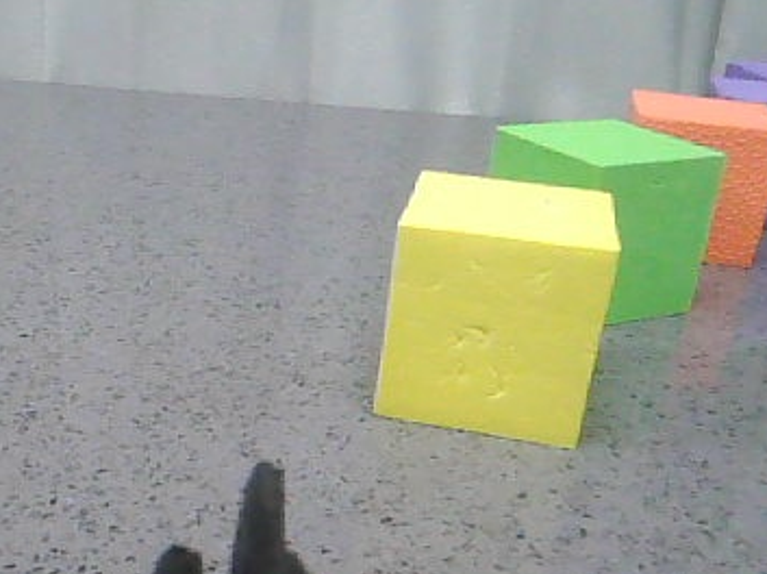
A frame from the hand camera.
Give me the width of the yellow cube located at x=503, y=281, please. No need to be exact. Don't use digits.
Answer: six centimetres
What's the distance between the orange cube located at x=748, y=133 and the yellow cube located at x=503, y=281? No need to be exact. Don't use digits.
Answer: twenty-one centimetres
Which is nearer to the camera, would you say: the yellow cube located at x=503, y=281 or the orange cube located at x=748, y=133?
Answer: the yellow cube
